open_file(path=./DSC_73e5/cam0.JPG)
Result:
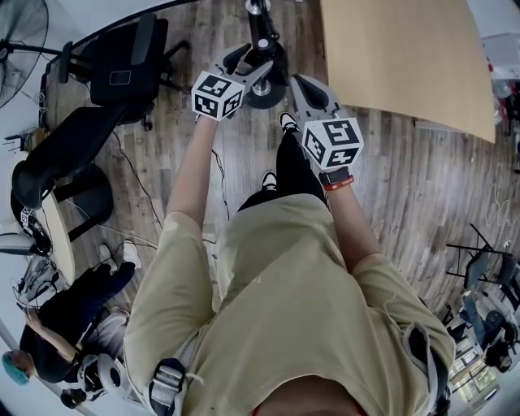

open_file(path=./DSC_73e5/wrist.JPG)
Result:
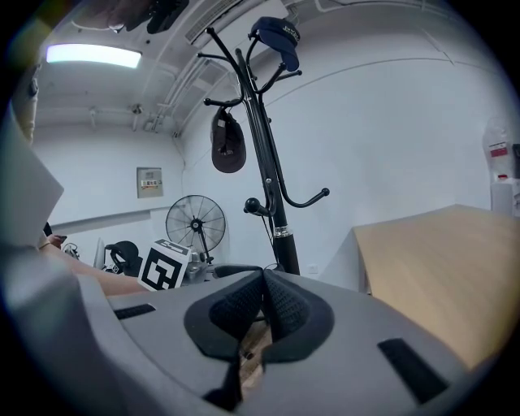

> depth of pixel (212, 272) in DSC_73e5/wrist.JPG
7.6 in.
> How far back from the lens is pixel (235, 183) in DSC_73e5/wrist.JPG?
61.8 in.
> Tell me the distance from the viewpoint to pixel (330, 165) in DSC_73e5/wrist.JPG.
36.9 in.
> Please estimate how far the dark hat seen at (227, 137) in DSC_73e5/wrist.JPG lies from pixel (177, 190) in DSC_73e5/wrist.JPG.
93.8 in.
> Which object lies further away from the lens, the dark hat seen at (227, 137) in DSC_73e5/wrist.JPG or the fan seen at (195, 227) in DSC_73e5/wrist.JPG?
The fan.
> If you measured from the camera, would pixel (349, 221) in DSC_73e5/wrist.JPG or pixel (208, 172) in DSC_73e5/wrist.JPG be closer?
Pixel (349, 221) in DSC_73e5/wrist.JPG.
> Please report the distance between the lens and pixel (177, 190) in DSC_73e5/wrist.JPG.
88.6 in.
